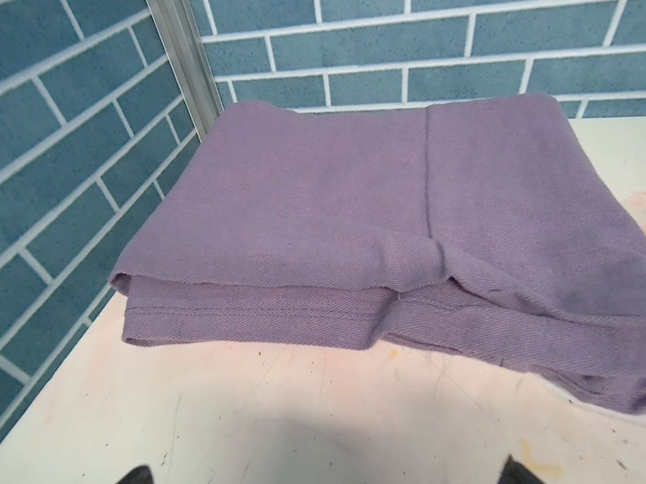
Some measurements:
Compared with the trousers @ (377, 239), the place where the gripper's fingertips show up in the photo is lower.
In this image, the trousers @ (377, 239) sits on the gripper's right.
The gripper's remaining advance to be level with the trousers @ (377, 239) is 0.139 meters.
